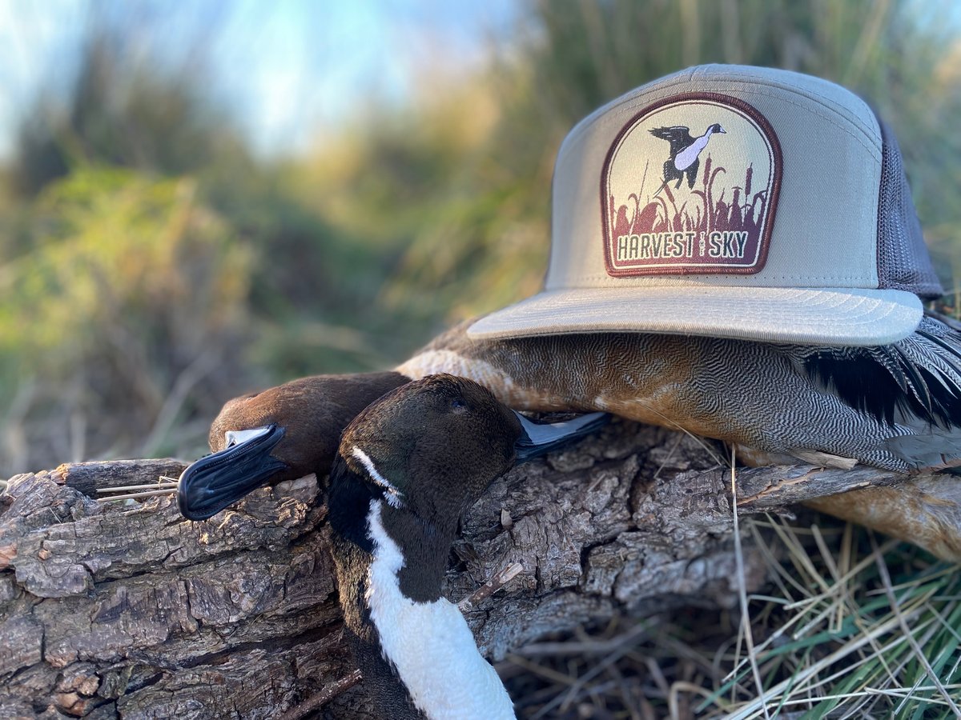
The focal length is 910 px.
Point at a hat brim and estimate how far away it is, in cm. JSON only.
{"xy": [717, 313], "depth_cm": 37.5}
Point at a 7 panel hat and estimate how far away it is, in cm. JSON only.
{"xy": [729, 219], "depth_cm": 40.0}
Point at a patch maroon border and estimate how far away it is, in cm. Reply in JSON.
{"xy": [691, 190], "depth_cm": 40.5}
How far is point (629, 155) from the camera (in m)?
0.425
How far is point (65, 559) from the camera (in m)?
0.382
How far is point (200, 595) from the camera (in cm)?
39.4
